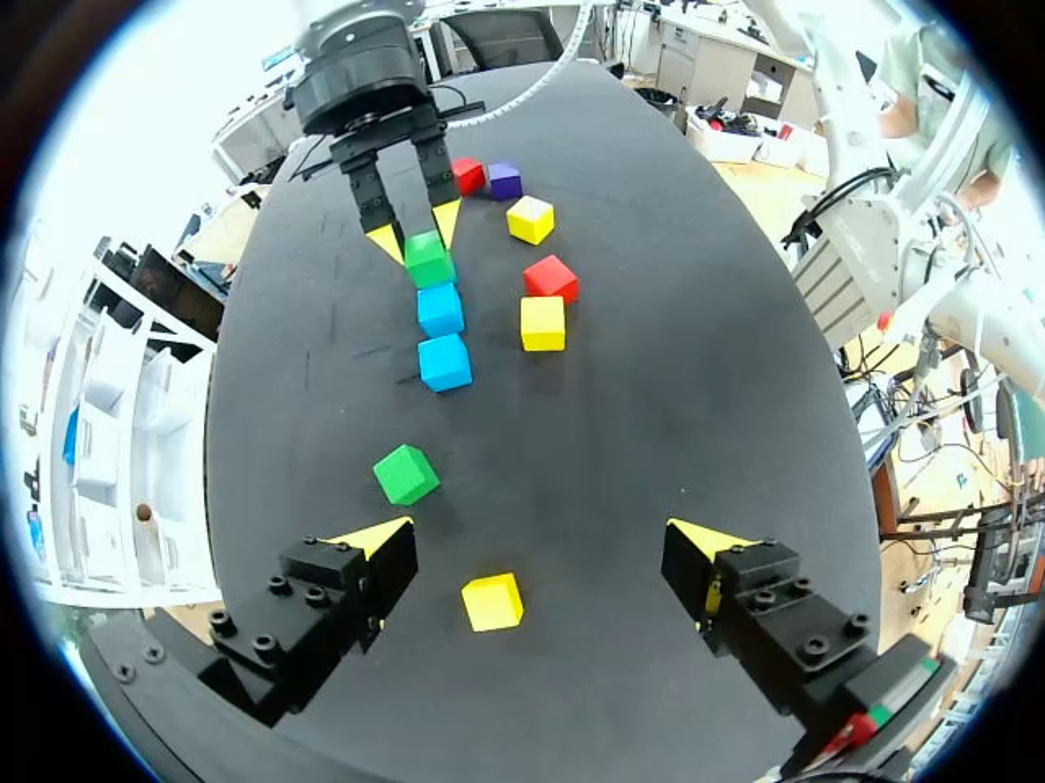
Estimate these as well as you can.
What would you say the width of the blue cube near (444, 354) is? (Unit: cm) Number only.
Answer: 4
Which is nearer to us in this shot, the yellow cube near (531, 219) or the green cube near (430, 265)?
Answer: green cube
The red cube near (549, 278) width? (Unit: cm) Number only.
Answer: 4
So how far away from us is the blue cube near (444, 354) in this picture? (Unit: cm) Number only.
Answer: 23
